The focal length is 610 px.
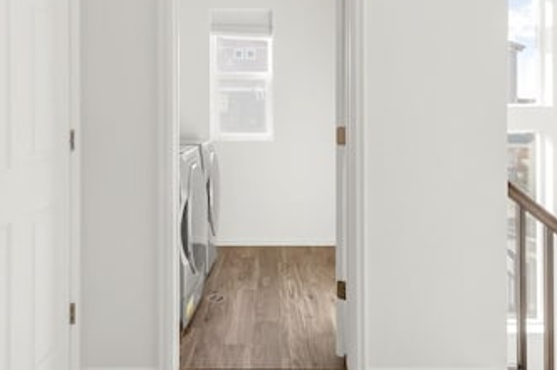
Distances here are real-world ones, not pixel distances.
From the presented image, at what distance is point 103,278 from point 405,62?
61.0 inches

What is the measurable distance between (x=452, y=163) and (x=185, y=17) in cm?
304

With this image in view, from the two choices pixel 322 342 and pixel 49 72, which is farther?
pixel 322 342

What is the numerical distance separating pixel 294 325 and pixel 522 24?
2.65 m

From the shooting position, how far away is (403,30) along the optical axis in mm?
2498

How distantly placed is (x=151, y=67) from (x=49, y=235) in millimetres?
775

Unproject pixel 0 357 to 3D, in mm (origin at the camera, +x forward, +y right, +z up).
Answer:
(1915, -852, -524)

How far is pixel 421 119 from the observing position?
2.55m

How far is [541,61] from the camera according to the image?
4.25 meters

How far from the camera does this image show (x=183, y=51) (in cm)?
493

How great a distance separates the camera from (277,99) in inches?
199

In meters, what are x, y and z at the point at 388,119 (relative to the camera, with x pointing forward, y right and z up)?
(2.55, 0.46, 0.28)

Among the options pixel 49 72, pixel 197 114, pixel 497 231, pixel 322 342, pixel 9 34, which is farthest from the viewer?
pixel 197 114

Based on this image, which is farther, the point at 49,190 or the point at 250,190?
the point at 250,190

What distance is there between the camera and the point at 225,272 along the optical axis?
446 cm

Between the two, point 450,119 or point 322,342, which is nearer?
point 450,119

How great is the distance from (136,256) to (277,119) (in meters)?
2.69

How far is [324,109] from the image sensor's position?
5.07 meters

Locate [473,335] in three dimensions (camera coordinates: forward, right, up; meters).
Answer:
(2.65, 0.82, -0.62)

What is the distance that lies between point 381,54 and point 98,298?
1563 millimetres

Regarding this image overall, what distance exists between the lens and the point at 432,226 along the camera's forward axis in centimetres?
260

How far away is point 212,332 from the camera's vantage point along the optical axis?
3254mm

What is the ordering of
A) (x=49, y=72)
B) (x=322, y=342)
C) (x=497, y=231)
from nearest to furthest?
(x=49, y=72) → (x=497, y=231) → (x=322, y=342)
